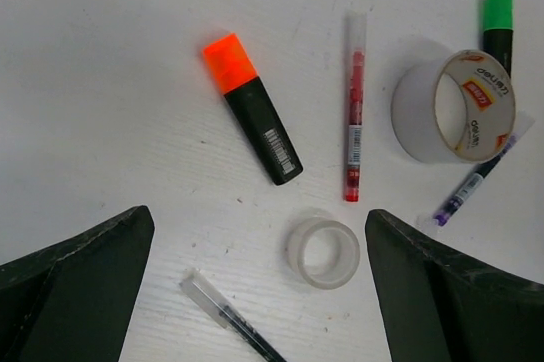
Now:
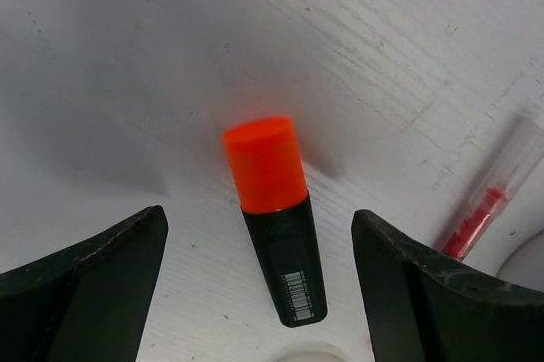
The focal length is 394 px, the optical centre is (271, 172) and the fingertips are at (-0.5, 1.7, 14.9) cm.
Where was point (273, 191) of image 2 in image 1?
[237, 72]
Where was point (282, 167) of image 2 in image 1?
[237, 58]
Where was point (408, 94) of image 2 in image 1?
[286, 19]
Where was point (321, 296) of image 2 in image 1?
[293, 151]
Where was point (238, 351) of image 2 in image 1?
[257, 232]
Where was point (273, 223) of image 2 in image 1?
[244, 93]
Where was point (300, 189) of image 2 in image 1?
[252, 69]
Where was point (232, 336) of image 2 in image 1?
[249, 219]
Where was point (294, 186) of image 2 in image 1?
[247, 68]
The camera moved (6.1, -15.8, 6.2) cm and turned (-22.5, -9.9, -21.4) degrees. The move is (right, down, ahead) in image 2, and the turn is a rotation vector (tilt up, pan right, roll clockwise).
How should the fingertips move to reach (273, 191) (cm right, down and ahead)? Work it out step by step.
In image 1: (237, 72)
Lens distortion: small
Corrected for the turn = (237, 72) rotated by (22.5, 9.9, 21.4) degrees = (386, -114)
Parallax in y = -114 - 191 = -305 px
Pixels from centre = -114 - 172 = -286 px
Depth = (focal length * move down - pixels from centre * move ahead) / parallax = (394 * (-15.8) - (-286) * 6.2) / (-305) = (-6225.2 - (-1773.2)) / (-305) = -4452 / (-305) = 14.6 cm
Right of the camera = (x - centre x) * depth / focal length = (273 - 271) * 14.6 / 394 = 0.1 cm
Down from the camera = (y - centre y) * depth / focal length = (191 - 172) * 14.6 / 394 = 0.7 cm
Offset = (right, down, depth) - fingertips = (0.1, 0.7, 14.6) - (-0.5, 1.7, 14.9) = (0.6, -1.0, -0.3) cm
Is that point where the fingertips would close? maybe
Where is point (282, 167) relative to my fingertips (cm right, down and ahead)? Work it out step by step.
In image 1: (237, 58)
Lens distortion: small
Corrected for the turn = (237, 58) rotated by (22.5, 9.9, 21.4) degrees = (393, -134)
Parallax in y = -134 - 167 = -301 px
Pixels from centre = -134 - 172 = -306 px
Depth = (focal length * move down - pixels from centre * move ahead) / parallax = (394 * (-15.8) - (-306) * 6.2) / (-301) = (-6225.2 - (-1897.2)) / (-301) = -4328 / (-301) = 14.4 cm
Right of the camera = (x - centre x) * depth / focal length = (282 - 271) * 14.4 / 394 = 0.4 cm
Down from the camera = (y - centre y) * depth / focal length = (167 - 172) * 14.4 / 394 = -0.2 cm
Offset = (right, down, depth) - fingertips = (0.4, -0.2, 14.4) - (-0.5, 1.7, 14.9) = (0.9, -1.9, -0.5) cm
Is that point where the fingertips would close? maybe
